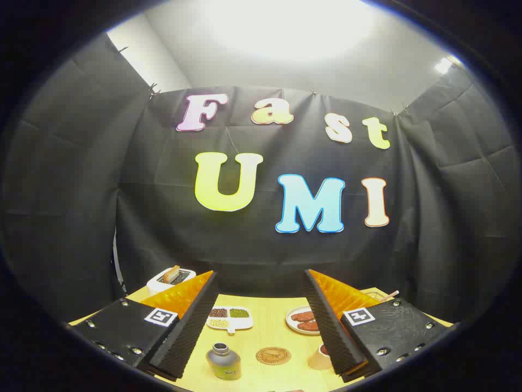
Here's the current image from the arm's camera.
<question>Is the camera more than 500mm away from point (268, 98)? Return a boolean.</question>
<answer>True</answer>
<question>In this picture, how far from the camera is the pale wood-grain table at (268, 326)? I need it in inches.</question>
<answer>15.6in</answer>
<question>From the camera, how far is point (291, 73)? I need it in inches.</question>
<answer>41.9in</answer>
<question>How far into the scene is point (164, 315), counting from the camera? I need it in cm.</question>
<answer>5.9cm</answer>
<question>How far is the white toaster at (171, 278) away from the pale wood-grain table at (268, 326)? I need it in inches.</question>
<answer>14.0in</answer>
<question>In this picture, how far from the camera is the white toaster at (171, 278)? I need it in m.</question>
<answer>0.471m</answer>
